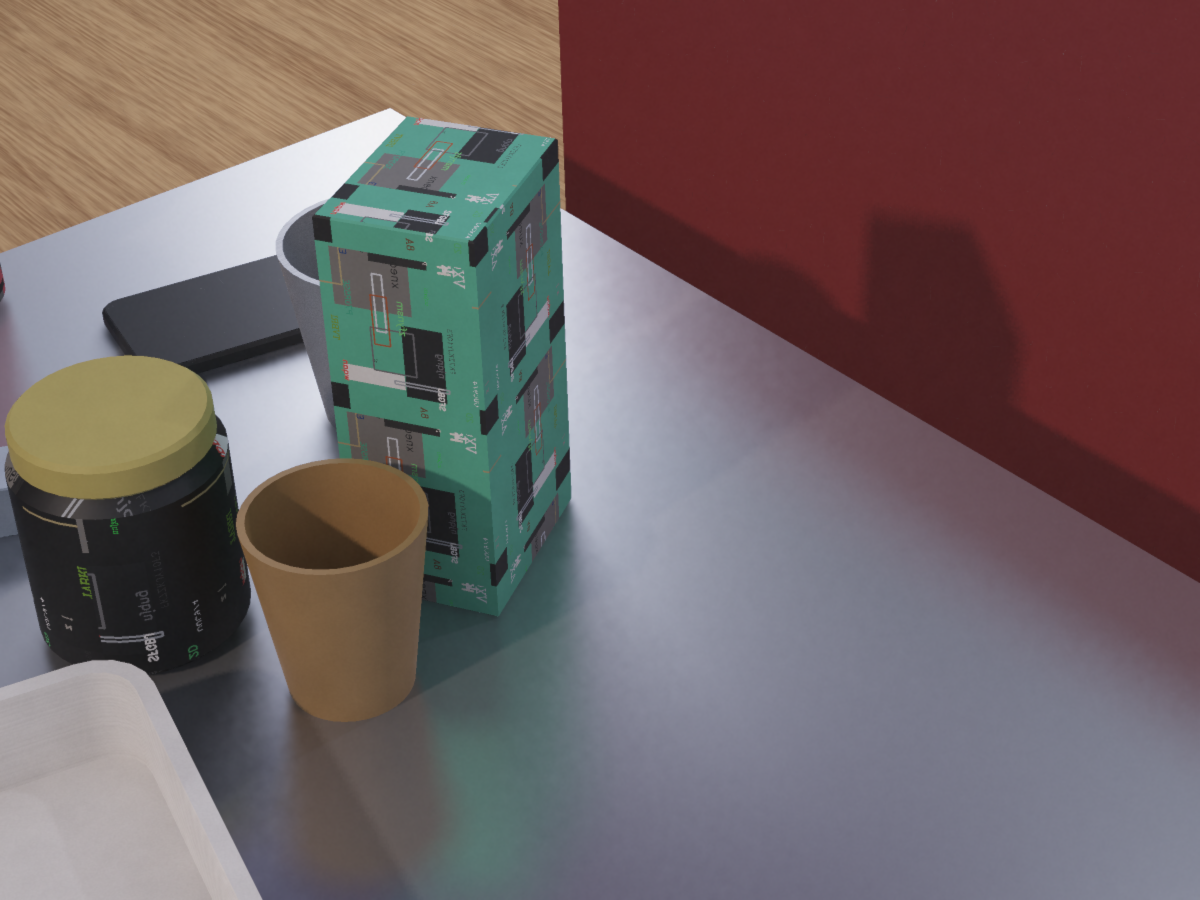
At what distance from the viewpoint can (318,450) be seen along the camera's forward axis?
37.52 inches

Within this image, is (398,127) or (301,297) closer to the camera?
(398,127)

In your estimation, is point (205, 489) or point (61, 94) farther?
point (61, 94)

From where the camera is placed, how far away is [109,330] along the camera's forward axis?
1033 mm

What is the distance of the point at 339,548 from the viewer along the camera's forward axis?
2.709 ft

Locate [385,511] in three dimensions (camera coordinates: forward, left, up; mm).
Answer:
(813, 81, -23)

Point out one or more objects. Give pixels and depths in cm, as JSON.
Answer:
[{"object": "box", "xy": [454, 342], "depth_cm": 78.5}, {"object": "jar", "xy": [127, 513], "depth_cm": 78.3}]

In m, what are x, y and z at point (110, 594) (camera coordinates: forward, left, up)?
(0.802, 0.183, -0.054)

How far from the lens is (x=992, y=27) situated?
101.8 cm

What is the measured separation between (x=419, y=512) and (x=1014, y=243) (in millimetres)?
406

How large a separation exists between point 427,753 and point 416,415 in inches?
4.98

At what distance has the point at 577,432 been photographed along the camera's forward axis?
0.960 meters

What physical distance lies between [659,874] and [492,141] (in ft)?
0.923

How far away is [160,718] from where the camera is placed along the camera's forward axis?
2.454 feet

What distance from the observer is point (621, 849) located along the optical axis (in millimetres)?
753

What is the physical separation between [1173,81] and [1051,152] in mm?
86

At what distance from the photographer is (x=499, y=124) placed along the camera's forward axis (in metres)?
2.575

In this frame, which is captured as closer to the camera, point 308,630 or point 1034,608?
point 308,630
